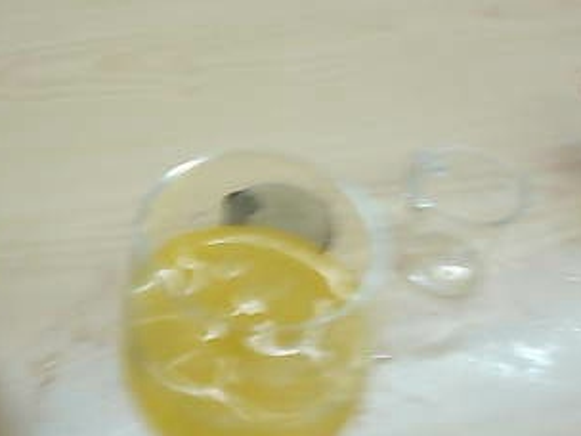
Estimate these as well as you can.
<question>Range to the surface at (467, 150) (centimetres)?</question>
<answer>57.4 centimetres</answer>
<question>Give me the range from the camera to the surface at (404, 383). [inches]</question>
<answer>17.3 inches</answer>
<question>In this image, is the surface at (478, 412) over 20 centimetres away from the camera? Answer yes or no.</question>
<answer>yes</answer>
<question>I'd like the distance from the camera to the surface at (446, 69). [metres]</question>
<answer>0.632 metres</answer>
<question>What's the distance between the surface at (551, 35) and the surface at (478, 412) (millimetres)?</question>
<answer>350 millimetres</answer>
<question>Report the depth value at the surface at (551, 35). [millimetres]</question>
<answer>676 millimetres</answer>
